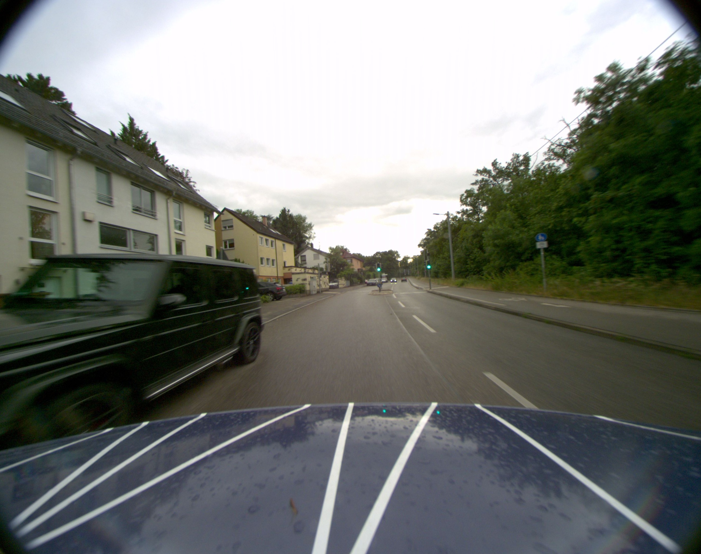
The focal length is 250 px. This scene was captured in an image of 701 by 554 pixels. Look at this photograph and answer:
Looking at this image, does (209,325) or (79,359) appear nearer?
(79,359)

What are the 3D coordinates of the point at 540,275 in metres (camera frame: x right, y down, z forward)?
(10.99, -0.24, 14.32)

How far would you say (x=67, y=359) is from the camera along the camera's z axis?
1955mm

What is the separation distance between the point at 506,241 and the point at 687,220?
32.8ft

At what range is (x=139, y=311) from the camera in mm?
2577

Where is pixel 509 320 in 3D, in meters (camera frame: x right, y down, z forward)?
(5.46, 1.41, 8.52)

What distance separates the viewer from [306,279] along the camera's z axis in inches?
1016

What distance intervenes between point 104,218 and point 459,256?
31.5 meters

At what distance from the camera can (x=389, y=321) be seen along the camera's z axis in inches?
362

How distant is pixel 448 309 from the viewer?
11.8 meters

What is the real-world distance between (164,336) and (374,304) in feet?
42.2

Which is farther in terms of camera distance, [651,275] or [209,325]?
[651,275]

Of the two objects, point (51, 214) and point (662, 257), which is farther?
point (51, 214)

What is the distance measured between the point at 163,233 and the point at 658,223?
2424cm

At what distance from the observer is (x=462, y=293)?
1801 centimetres

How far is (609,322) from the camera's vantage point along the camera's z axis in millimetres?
6587

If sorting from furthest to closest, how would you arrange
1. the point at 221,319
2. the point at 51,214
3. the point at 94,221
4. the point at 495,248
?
the point at 495,248, the point at 94,221, the point at 51,214, the point at 221,319

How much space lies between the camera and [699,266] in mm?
7335

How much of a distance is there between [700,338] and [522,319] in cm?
350

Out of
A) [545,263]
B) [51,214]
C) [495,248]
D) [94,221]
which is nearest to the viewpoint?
[51,214]

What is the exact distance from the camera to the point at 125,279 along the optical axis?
2812 mm

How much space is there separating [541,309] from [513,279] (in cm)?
719

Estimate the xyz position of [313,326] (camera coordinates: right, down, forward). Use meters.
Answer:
(-1.42, 1.69, 9.01)
